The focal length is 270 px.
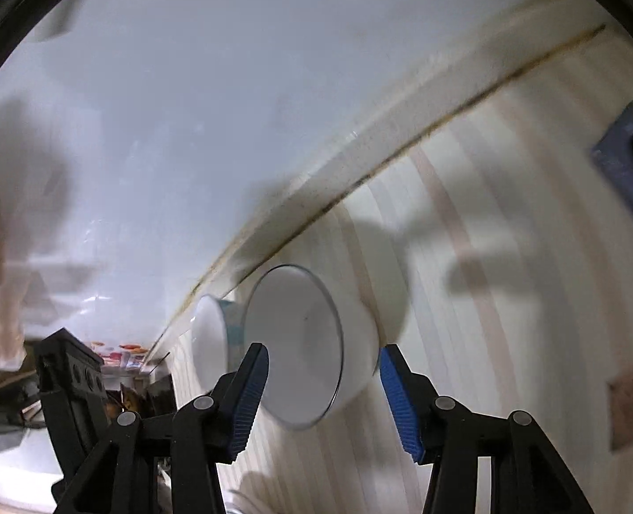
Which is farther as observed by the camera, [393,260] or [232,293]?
[232,293]

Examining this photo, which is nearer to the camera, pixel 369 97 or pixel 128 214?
pixel 369 97

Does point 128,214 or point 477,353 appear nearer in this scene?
point 477,353

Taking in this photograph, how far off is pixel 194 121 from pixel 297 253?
16.1 cm

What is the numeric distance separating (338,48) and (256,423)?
1.235 feet

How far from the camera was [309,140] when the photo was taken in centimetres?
19.2

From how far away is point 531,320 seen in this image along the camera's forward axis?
114 mm

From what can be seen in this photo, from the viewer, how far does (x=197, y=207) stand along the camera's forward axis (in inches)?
8.83

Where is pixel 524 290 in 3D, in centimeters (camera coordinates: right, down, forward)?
(11.7, 1.6, 12.1)

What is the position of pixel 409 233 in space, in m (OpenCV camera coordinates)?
(0.066, -0.017, 0.185)

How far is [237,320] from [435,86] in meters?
0.26

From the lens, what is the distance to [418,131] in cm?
18.1

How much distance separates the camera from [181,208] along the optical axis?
0.716 feet

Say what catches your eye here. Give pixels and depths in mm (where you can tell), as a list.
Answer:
- blue-rimmed bowl (212, 333): 284 mm
- white bowl (298, 342)

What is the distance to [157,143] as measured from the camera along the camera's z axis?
0.503 ft

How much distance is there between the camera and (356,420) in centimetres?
18.8

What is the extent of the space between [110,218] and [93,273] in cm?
11.8

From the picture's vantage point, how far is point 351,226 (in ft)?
0.74
